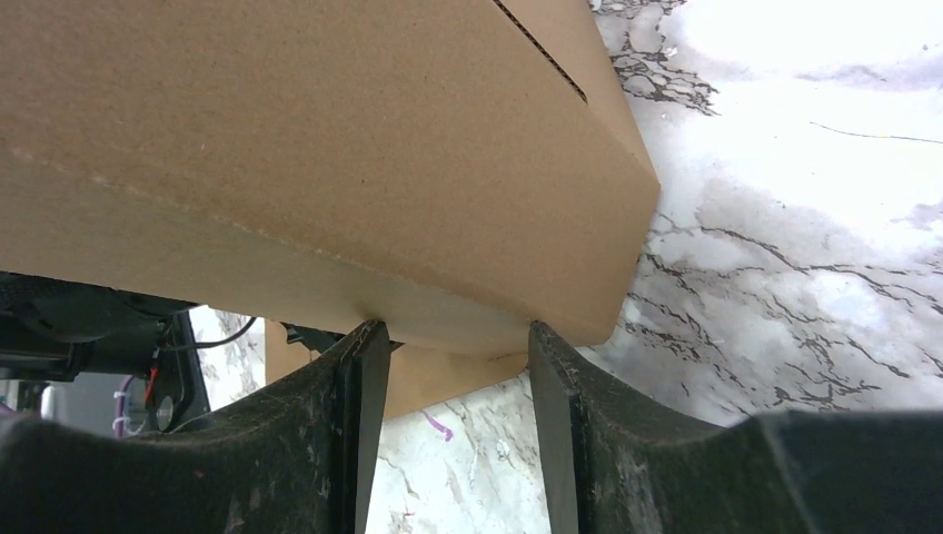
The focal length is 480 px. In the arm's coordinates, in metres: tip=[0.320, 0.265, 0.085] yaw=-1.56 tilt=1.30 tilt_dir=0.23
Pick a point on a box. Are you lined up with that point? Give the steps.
Box: pixel (325, 166)
Where the gripper would land, going straight down: (457, 331)
Error right in the image ≈ 0.026 m (as if seen from straight overhead; perspective puts the point's pixel left of the landing spot)
Error up in the image ≈ 0.015 m
Image right, in the arm's axes = (cos(yaw), sin(yaw)) = (cos(-1.56), sin(-1.56)) = (0.011, -1.000)
Image up, in the arm's axes = (-sin(yaw), cos(yaw)) = (1.000, 0.011)
Move = error right × image right + error up × image up = 0.026 × (0.011, -1.000) + 0.015 × (1.000, 0.011) = (0.015, -0.026) m
Goal = tip + move = (0.320, 0.265) + (0.015, -0.026) = (0.335, 0.239) m
Distance to move = √(0.015² + (-0.026)²) = 0.030 m
Lined up (within 0.02 m)? 0.030 ≥ 0.02, so no
